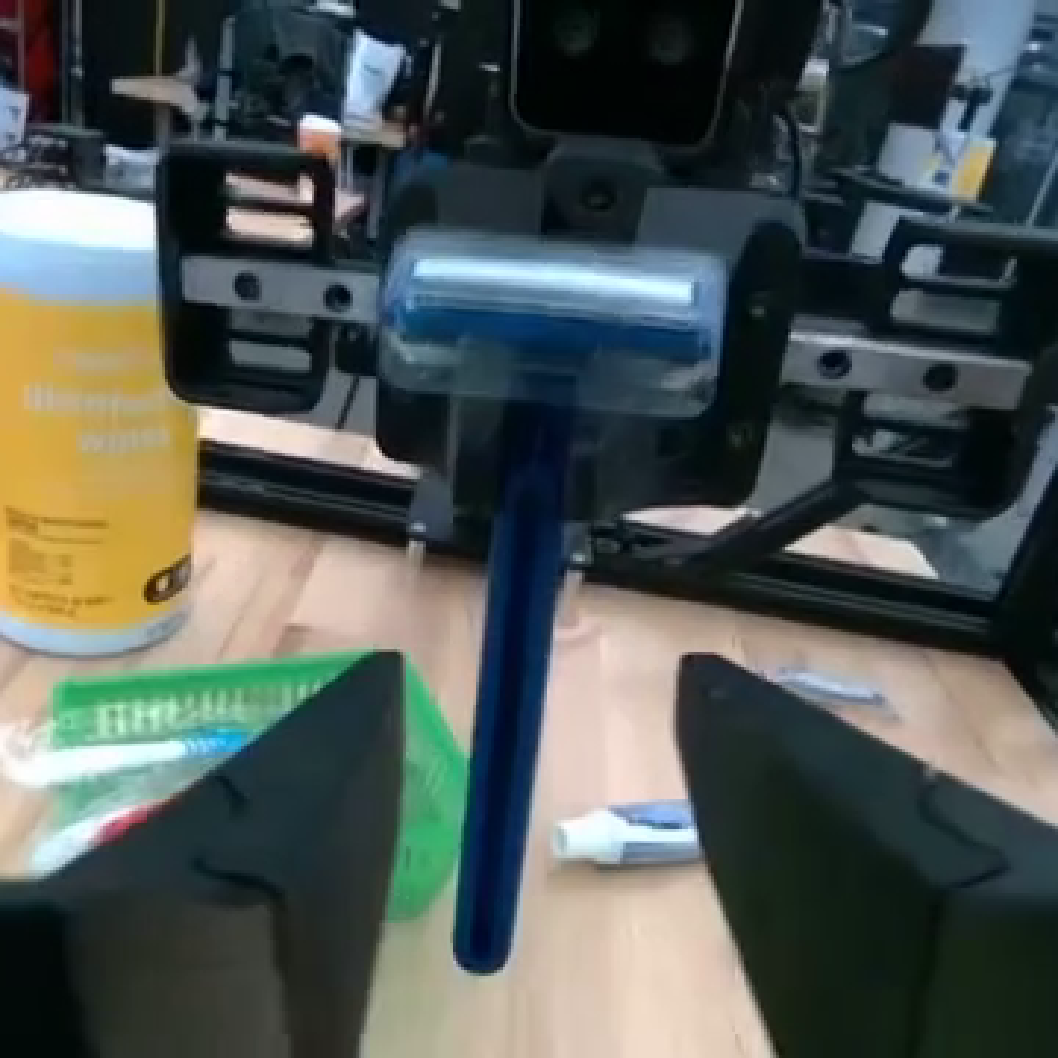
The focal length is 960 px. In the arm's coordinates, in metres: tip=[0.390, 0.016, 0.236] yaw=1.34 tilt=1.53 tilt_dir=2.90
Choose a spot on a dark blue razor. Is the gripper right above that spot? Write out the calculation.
Dark blue razor: at (512, 648)
Where the gripper would land: below the image
Gap right in the image ~ -0.002 m
Gap up in the image ~ 0.019 m
Image right, in the arm's axes = (cos(yaw), sin(yaw)) = (cos(1.34), sin(1.34)) = (0.229, 0.973)
Image up, in the arm's axes = (-sin(yaw), cos(yaw)) = (-0.973, 0.229)
Move = gap right * image right + gap up * image up = -0.002 * (0.229, 0.973) + 0.019 * (-0.973, 0.229) = (-0.019, 0.002) m
Goal = tip + move = (0.390, 0.016) + (-0.019, 0.002) = (0.371, 0.018) m
Length of the move = sqrt((-0.019)**2 + 0.002**2) = 0.019 m
Lined up (within 0.02 m)? 0.019 < 0.02, so yes
